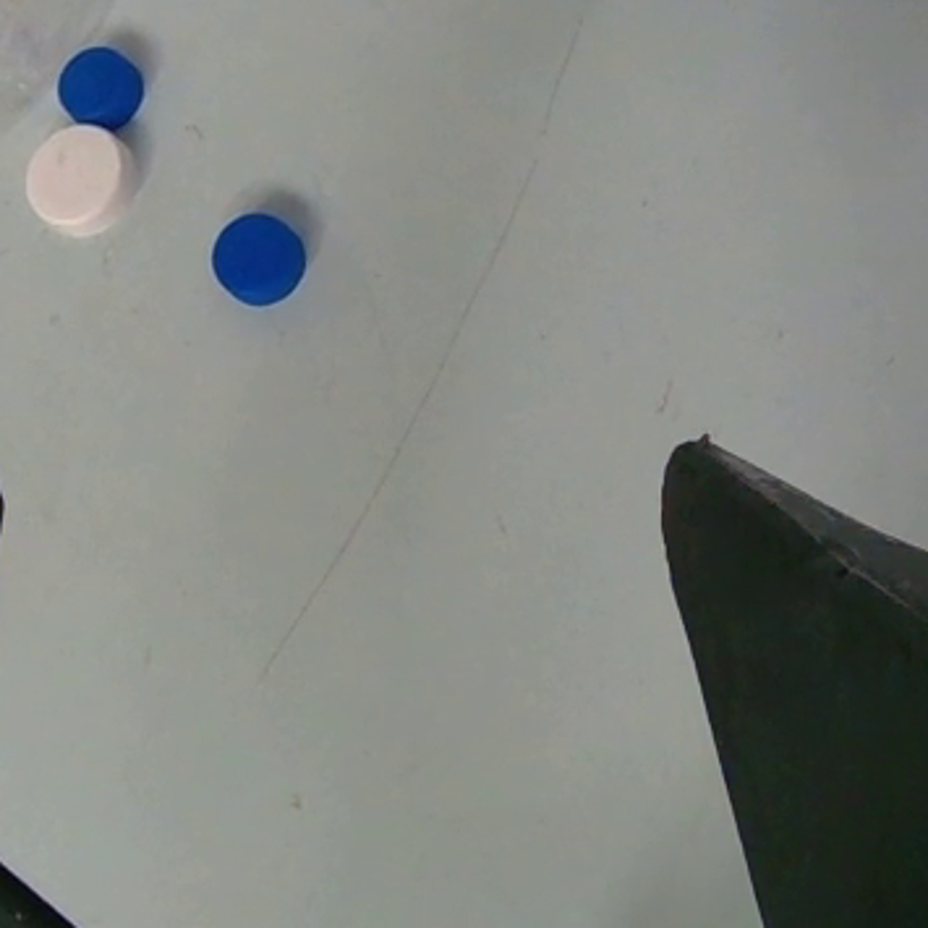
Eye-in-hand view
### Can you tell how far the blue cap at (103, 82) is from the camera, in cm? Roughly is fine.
around 41 cm

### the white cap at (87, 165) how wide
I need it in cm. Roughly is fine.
around 4 cm

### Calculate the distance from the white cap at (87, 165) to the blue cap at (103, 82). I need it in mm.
around 33 mm

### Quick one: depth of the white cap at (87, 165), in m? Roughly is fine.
around 0.41 m

